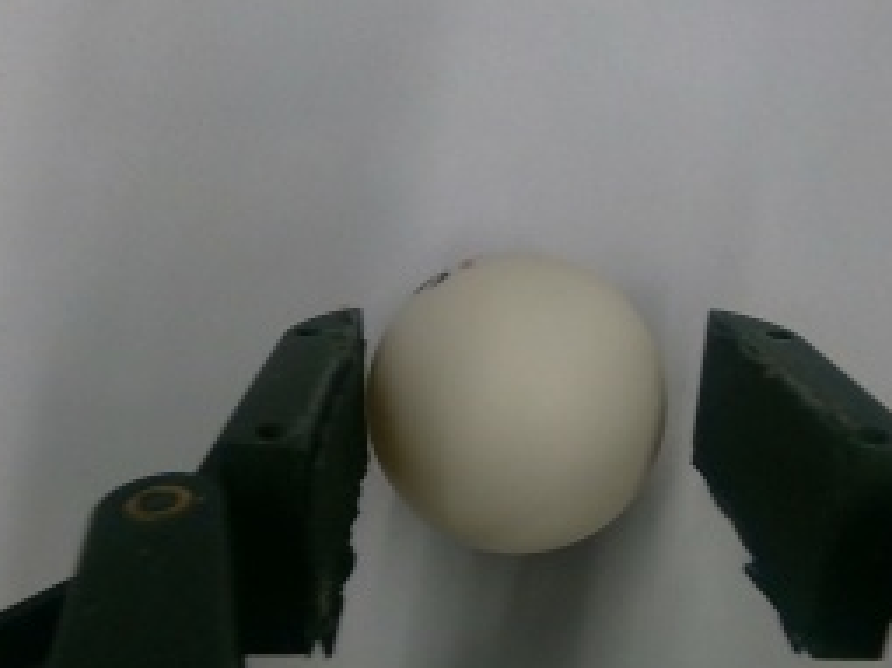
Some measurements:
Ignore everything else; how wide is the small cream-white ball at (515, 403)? approximately 3.3cm
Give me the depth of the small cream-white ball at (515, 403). approximately 7.6cm
